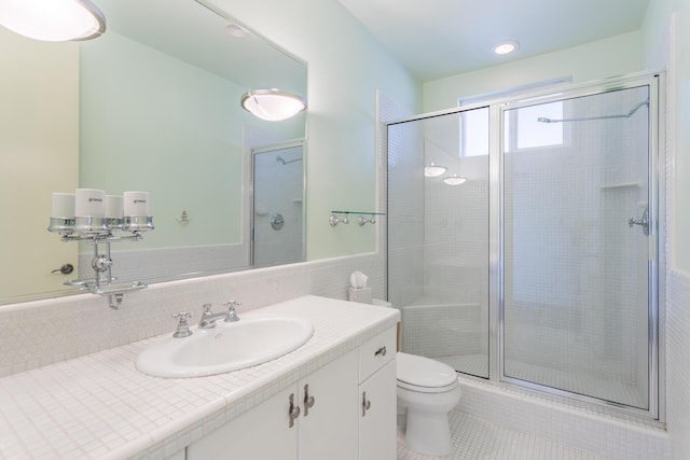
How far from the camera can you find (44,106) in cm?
92

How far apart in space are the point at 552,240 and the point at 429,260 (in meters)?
0.81

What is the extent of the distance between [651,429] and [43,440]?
2434 millimetres

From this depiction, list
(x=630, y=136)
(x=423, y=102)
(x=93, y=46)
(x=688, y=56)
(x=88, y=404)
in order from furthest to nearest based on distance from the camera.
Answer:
1. (x=423, y=102)
2. (x=630, y=136)
3. (x=688, y=56)
4. (x=93, y=46)
5. (x=88, y=404)

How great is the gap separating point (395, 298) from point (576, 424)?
4.14ft

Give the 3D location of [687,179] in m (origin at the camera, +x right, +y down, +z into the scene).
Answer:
(1.44, -0.21, 1.38)

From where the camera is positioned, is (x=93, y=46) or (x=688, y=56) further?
(x=688, y=56)

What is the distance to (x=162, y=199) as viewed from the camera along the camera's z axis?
120 cm

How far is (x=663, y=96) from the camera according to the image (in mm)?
1685

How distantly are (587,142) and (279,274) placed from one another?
2.00 meters

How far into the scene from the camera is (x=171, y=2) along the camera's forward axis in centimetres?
122

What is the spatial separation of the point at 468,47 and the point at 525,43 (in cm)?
41

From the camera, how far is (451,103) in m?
3.04

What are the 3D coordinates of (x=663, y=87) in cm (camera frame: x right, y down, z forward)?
(163, -73, 168)

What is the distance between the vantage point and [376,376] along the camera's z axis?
1.28 meters

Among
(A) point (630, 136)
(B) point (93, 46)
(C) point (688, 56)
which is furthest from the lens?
(A) point (630, 136)

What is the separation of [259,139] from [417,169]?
1400mm

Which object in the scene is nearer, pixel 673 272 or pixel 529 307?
pixel 673 272

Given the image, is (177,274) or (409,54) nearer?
(177,274)

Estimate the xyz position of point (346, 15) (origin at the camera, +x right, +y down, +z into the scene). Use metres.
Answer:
(0.01, -1.37, 2.10)

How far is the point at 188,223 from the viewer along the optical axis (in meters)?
1.27

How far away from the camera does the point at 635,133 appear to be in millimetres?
1846

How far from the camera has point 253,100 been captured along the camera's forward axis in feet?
4.87
